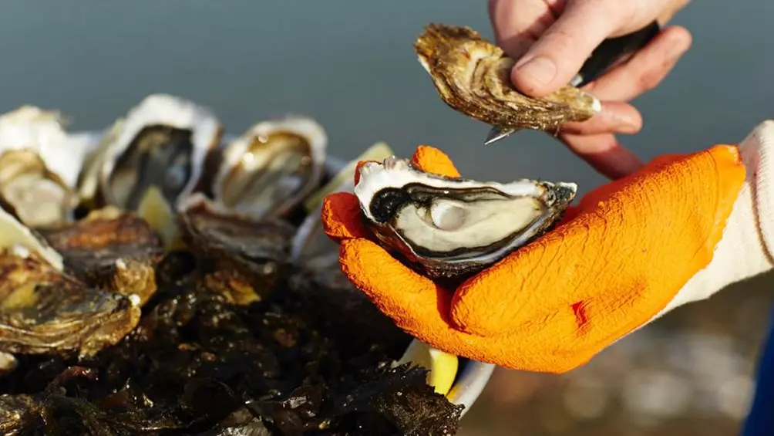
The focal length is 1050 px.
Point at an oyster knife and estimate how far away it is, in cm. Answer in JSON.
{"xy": [597, 64], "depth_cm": 55.2}
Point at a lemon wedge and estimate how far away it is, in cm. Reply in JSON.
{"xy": [159, 218], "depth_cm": 61.2}
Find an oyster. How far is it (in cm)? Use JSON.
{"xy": [455, 216], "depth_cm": 45.2}
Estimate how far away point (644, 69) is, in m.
0.58
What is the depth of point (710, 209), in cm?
43.8
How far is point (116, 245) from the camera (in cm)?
56.7
